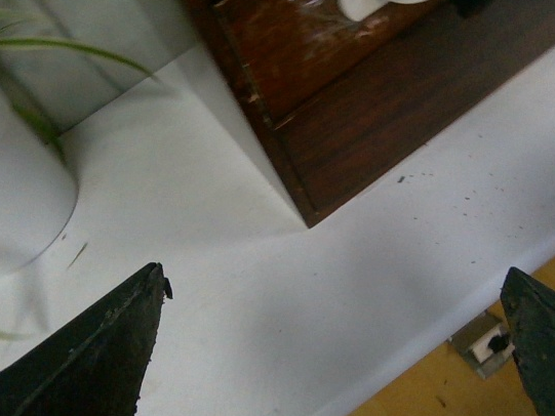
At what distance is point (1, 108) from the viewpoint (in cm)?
37.7

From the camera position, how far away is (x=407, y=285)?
28.5 cm

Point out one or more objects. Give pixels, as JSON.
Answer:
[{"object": "wooden floor", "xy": [474, 403]}]

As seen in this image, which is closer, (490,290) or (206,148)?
(490,290)

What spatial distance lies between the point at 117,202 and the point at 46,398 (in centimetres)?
41.2

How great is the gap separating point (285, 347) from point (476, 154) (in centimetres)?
21.3

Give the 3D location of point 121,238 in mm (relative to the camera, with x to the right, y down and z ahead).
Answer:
(-156, 30, 413)

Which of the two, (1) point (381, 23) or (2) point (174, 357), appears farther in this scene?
(2) point (174, 357)

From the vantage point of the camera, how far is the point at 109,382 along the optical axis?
7.7 centimetres

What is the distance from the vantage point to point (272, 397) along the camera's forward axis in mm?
275

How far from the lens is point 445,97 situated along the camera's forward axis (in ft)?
1.032

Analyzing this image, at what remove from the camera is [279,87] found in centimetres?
23.0

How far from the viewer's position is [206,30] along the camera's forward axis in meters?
0.192

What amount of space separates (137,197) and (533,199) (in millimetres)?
367

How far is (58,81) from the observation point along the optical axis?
0.506 meters

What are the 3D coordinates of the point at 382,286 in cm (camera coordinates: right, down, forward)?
(7.5, 5.6, 29.2)

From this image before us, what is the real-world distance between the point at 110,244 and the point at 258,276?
17.4cm

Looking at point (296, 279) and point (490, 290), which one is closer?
point (490, 290)
